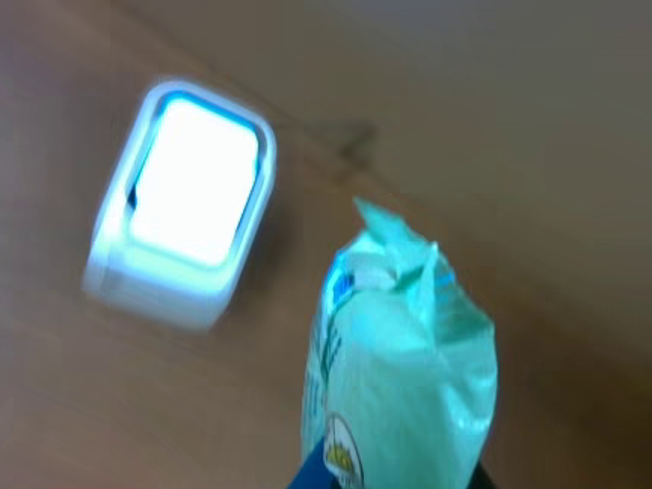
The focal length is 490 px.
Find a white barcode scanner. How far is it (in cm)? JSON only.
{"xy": [190, 187], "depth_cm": 31.2}
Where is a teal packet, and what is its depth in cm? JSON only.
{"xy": [402, 362], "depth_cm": 6.9}
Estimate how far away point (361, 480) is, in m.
0.069
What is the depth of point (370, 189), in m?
0.466
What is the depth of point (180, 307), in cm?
33.1
